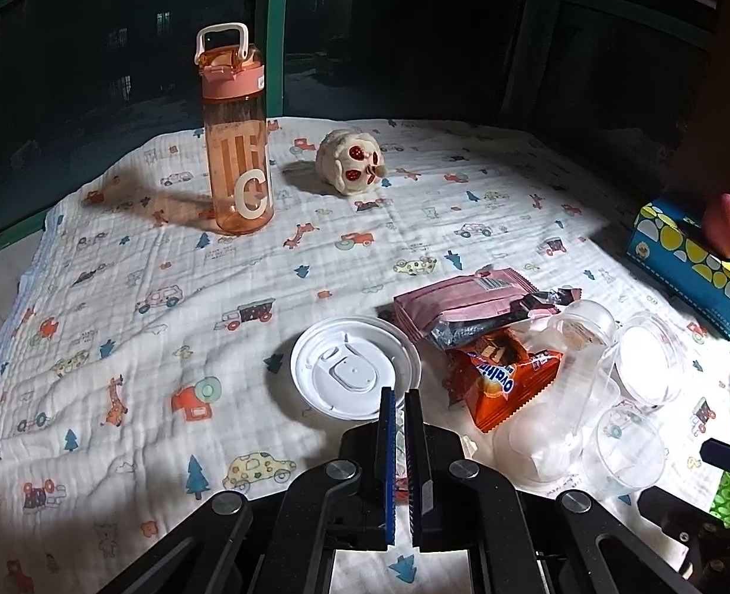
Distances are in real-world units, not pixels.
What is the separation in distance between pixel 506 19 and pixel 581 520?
0.93m

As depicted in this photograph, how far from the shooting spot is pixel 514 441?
0.22m

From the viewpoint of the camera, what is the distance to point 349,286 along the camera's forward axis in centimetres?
35.5

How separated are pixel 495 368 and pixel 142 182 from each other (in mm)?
567

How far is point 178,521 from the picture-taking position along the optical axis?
181 millimetres

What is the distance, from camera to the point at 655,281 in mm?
396

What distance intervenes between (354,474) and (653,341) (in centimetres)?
36.6

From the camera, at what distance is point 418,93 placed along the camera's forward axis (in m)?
0.68

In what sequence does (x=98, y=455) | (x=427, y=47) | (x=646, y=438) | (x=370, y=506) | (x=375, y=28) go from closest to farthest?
(x=370, y=506)
(x=98, y=455)
(x=646, y=438)
(x=375, y=28)
(x=427, y=47)

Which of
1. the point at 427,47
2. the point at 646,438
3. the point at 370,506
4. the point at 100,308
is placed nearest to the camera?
the point at 370,506

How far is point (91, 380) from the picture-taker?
0.816 feet

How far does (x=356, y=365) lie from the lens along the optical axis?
0.28 metres

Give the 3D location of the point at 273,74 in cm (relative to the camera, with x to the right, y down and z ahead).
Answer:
(-15.7, -36.7, 50.9)

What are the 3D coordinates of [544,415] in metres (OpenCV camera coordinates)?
(0.123, 0.081, 0.220)

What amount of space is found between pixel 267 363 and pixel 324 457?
0.301 ft

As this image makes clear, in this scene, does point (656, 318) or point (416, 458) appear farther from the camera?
point (656, 318)

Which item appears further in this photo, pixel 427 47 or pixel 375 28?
pixel 427 47

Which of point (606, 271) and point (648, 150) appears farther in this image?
point (648, 150)

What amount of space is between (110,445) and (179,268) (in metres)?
0.20

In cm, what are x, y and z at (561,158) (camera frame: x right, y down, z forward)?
(44.7, -32.7, 71.1)

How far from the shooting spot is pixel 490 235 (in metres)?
0.44

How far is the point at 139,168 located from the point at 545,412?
63.0 cm

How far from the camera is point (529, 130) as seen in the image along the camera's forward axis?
815 mm
